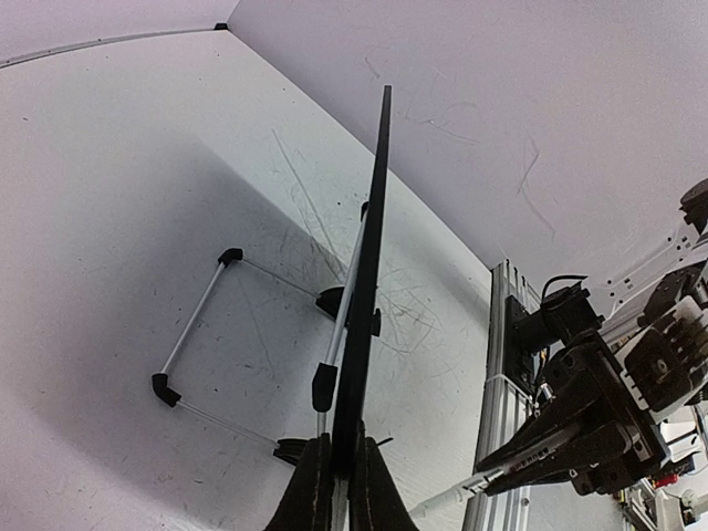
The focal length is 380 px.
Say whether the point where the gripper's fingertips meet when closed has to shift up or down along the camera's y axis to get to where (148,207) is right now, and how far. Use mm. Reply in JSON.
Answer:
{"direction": "up", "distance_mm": 98}

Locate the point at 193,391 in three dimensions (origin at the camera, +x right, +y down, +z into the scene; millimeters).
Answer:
(-109, 95, 246)

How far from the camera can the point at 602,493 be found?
17.1cm

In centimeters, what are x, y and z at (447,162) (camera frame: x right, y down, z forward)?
(18.7, -17.6, 65.5)

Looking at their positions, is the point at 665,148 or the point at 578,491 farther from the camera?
the point at 665,148

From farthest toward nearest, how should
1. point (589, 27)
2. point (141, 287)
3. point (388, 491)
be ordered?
1. point (589, 27)
2. point (141, 287)
3. point (388, 491)

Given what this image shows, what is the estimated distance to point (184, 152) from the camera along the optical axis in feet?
1.225

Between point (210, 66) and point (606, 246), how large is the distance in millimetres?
781

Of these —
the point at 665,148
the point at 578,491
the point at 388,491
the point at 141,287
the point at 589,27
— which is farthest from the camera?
the point at 665,148

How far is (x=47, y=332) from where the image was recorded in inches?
7.74

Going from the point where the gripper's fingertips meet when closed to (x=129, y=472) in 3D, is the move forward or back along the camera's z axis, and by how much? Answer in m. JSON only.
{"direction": "forward", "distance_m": 0.091}

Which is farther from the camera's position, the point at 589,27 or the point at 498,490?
the point at 589,27

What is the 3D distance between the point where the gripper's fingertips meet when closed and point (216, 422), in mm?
187

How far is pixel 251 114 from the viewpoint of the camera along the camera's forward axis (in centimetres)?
49.5

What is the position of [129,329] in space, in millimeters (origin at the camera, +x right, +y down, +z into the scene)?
(-156, 51, 240)

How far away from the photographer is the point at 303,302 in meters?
0.364

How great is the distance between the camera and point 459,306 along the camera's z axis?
54.8 cm

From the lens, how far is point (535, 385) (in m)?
0.525

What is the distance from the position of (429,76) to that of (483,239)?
1.065 ft

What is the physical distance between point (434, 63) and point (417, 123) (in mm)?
114

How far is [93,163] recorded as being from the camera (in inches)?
11.43

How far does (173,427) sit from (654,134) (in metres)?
0.792

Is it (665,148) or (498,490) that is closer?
(498,490)

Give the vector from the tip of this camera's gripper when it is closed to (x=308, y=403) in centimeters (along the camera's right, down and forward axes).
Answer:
(-3.1, 7.0, 20.8)

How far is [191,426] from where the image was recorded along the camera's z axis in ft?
0.754

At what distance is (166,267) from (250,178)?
6.60 inches

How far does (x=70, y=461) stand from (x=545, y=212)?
753 mm
